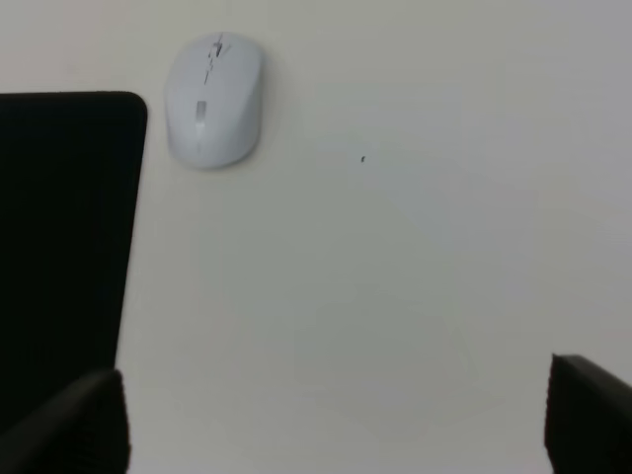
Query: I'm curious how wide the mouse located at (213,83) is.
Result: 6.2 centimeters
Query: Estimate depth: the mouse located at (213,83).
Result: 37.3 centimeters
